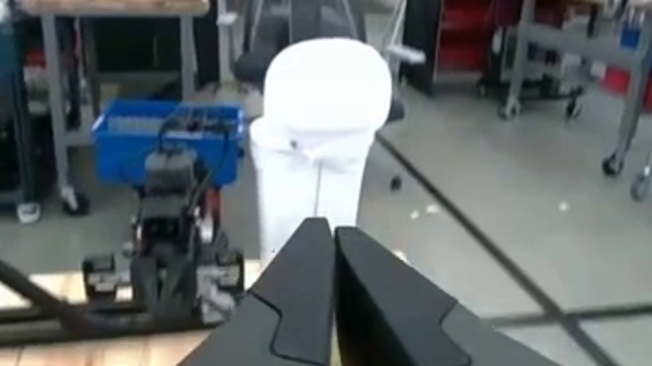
Prompt: Can you tell me which is farther away, the spot at 570,50 or the spot at 526,194?
a) the spot at 570,50
b) the spot at 526,194
Response: a

Prompt: how far away is the spot at 423,279 from the spot at 526,194
a) 13.95 metres
b) 3.35 metres
c) 6.83 metres
d) 1.64 metres
Response: b

Prompt: Distance of the spot at 636,365 relative to the spot at 422,211?
a) 12.34 metres
b) 1.21 metres
c) 5.69 metres
d) 2.62 metres
Response: b

Prompt: The spot at 385,275 — depth?
a) 0.14 metres
b) 0.08 metres
Response: b

Prompt: Does the spot at 423,279 lie farther from the camera than the spot at 422,211?
a) Yes
b) No
Response: b

Prompt: Which is the closer of the two, the spot at 469,24 or the spot at 636,365?
a) the spot at 469,24
b) the spot at 636,365
Response: b

Prompt: Next, the distance between the spot at 385,275 and the spot at 570,50.
a) 0.96 metres
b) 2.01 metres
c) 4.22 metres
Response: c

